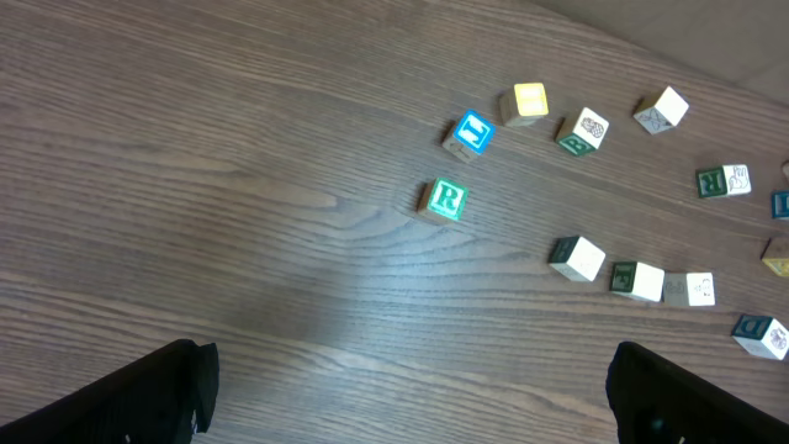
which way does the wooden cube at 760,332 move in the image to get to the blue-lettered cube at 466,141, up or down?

Up.

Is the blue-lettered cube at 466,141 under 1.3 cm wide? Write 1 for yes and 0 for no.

0

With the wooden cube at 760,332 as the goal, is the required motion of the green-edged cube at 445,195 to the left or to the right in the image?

Right.

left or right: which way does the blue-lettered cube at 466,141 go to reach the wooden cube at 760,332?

Right.

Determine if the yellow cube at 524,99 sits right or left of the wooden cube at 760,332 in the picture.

Left.

